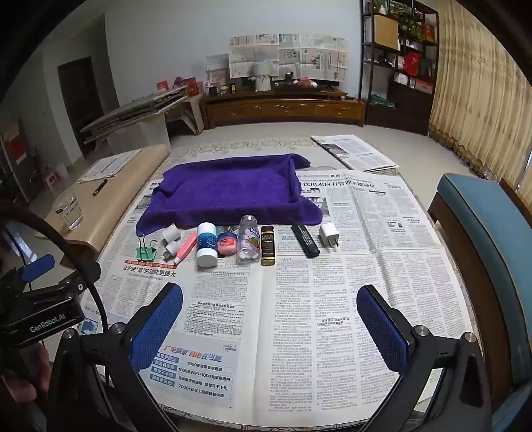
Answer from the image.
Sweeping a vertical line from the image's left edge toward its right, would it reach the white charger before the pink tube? No
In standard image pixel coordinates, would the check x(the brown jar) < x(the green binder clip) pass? No
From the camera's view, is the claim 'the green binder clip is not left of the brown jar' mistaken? Yes
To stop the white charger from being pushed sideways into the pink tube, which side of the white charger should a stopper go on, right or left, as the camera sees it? Left
